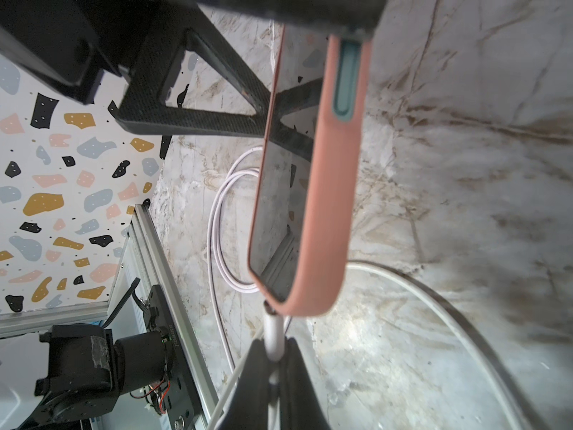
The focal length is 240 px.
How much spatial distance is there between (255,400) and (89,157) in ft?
1.751

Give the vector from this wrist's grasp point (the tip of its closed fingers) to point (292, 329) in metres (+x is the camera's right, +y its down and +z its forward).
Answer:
(0.008, 0.041, 0.112)

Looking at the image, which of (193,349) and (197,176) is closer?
(193,349)

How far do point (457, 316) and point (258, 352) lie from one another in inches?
4.55

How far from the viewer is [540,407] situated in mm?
114

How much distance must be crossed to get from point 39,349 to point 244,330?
21.6 cm

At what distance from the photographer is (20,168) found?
0.382 m

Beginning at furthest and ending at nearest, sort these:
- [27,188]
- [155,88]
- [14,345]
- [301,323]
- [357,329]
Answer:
[27,188], [14,345], [301,323], [357,329], [155,88]

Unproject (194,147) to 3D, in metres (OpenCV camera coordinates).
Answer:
(-0.141, -0.096, 0.361)

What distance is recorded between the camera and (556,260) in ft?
0.377

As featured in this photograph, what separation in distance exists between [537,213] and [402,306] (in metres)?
0.078

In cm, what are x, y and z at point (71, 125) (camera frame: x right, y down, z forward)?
(-36.9, -14.3, 39.3)

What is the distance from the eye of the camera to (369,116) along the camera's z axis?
7.02 inches

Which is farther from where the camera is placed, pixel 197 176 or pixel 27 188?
pixel 27 188

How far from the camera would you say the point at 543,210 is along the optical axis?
0.119 metres

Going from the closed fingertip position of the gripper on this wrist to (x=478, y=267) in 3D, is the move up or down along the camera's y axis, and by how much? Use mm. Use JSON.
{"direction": "up", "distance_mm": 24}

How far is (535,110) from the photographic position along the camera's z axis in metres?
0.123

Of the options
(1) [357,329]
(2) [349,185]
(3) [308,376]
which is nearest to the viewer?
(2) [349,185]

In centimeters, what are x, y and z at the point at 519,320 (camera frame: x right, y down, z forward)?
(11.1, 4.7, 12.1)

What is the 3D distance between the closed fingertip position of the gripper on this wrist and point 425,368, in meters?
0.101

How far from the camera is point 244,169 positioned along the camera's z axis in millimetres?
271

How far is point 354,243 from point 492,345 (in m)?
0.085

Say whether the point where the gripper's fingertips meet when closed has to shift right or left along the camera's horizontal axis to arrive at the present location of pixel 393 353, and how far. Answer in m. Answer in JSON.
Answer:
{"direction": "right", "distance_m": 0.071}

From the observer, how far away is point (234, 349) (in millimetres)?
257

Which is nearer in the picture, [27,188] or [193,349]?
[193,349]

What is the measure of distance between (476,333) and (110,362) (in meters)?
0.365

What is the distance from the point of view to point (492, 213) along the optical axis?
0.130m
